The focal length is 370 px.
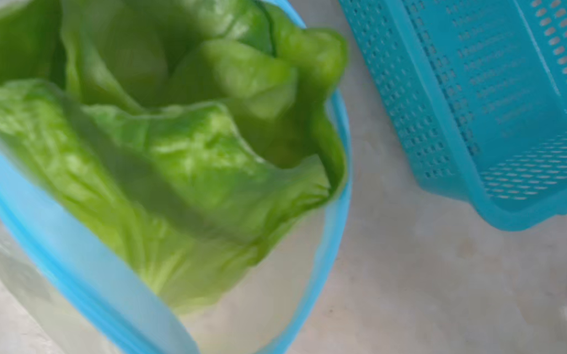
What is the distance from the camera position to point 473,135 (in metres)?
0.405

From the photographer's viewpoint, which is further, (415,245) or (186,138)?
(415,245)

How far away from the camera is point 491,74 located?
42.0 centimetres

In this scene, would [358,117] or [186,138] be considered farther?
[358,117]

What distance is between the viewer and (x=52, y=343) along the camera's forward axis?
28.4cm

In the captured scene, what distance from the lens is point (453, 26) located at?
418 mm

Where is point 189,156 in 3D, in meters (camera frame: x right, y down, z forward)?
(-0.022, -0.004, 0.083)

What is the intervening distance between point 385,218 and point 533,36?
246 millimetres

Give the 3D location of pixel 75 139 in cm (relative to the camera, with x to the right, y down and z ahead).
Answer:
(-4.5, -0.8, 7.4)

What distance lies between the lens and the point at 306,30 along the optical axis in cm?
11.1

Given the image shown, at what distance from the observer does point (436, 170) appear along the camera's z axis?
0.343 m

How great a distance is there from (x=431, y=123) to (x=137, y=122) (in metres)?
0.281

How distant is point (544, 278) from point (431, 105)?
234mm

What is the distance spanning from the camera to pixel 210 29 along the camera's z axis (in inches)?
4.28

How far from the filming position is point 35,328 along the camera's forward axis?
0.282 m

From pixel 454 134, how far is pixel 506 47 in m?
0.204

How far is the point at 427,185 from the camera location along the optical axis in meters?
0.367

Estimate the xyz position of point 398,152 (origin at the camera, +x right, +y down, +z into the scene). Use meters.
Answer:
(0.110, -0.022, 0.386)

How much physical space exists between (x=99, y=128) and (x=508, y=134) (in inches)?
16.91

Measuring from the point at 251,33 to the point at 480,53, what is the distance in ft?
1.258
